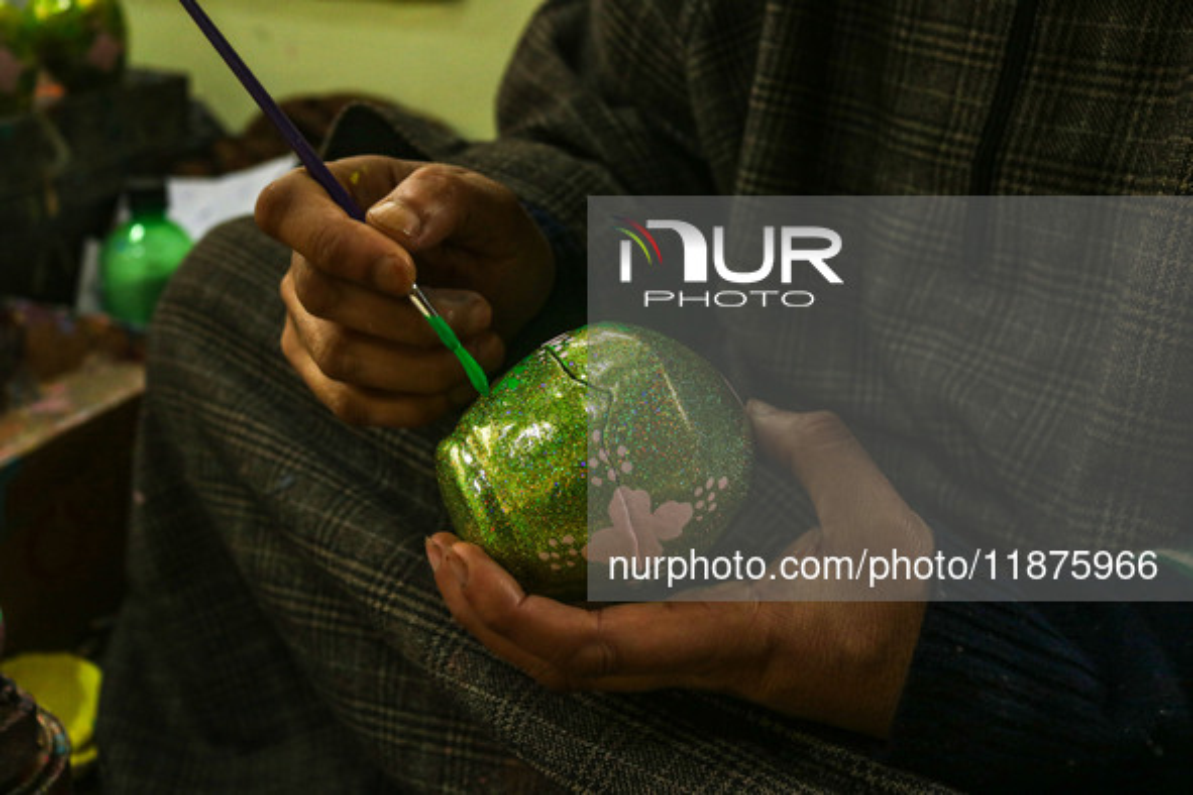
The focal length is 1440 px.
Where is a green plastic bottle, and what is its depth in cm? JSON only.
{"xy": [140, 255], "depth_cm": 81.1}
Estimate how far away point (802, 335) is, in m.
0.506
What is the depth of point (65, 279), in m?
0.876
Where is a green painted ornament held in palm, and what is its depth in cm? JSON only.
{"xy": [598, 457], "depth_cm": 39.2}
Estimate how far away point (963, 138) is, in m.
0.470
